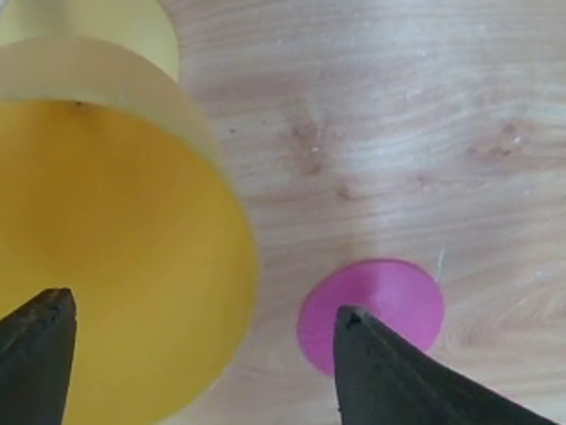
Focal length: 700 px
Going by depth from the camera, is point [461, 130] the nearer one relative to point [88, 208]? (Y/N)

N

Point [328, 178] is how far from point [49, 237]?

16.9 centimeters

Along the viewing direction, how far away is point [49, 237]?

17.3 centimeters

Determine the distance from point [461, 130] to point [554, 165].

5.2 centimeters

